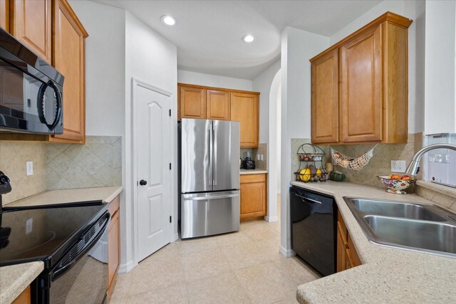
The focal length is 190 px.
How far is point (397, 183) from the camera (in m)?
1.595
